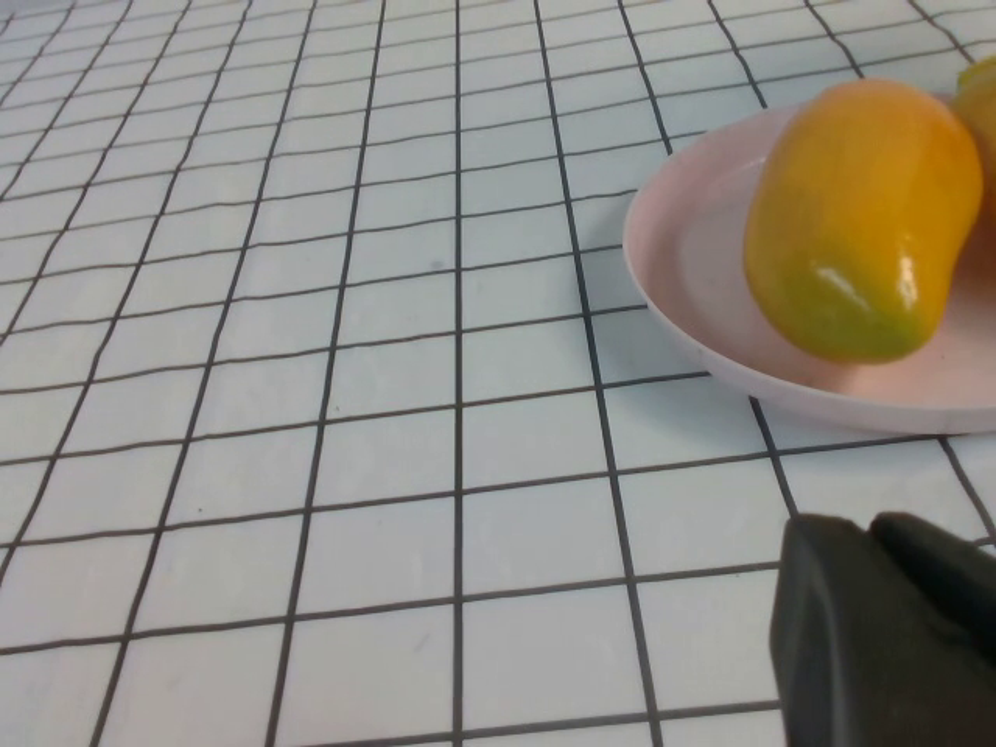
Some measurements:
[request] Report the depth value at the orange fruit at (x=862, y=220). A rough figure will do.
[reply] I'd say 26 cm.
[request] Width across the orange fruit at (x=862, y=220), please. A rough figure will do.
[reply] 6 cm or so.
